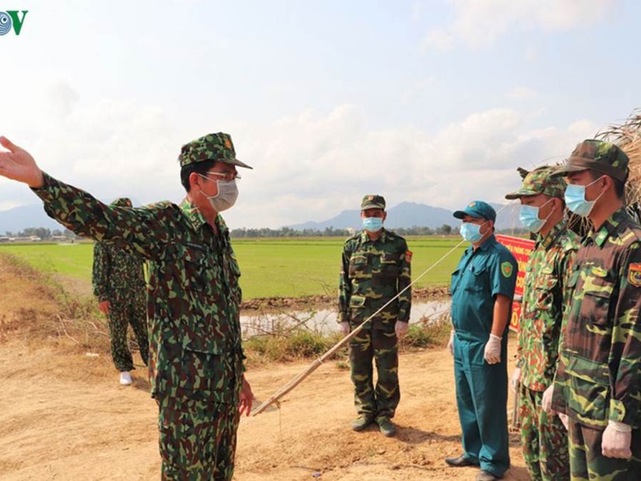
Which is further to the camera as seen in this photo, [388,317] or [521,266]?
[521,266]

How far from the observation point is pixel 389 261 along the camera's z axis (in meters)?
4.29

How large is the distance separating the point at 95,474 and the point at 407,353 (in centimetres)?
525

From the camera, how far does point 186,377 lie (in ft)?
6.72

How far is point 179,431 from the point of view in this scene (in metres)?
2.05

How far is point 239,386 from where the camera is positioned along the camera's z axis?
2330 mm

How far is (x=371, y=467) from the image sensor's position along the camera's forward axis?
3617mm

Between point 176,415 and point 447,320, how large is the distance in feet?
25.4

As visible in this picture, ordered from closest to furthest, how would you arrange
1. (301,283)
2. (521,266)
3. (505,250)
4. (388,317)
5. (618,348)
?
(618,348), (505,250), (388,317), (521,266), (301,283)

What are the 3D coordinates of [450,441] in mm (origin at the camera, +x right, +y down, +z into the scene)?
(1149, 1775, 4042)

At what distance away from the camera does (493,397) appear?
11.0ft

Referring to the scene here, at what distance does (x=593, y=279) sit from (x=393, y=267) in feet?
7.50

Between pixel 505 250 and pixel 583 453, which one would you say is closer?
pixel 583 453

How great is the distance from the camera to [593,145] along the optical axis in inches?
84.9

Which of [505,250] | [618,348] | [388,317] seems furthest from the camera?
[388,317]

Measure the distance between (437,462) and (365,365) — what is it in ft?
3.44

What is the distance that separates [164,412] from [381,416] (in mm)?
2714

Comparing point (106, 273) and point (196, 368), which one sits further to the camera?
point (106, 273)

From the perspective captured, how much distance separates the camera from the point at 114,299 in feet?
19.1

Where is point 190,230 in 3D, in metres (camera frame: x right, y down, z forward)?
(-0.62, -0.05, 2.17)

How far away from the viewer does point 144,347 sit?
6.28 metres

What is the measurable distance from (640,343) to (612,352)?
123 millimetres

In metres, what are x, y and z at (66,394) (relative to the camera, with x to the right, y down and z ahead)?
(-3.06, 1.86, 5.53)
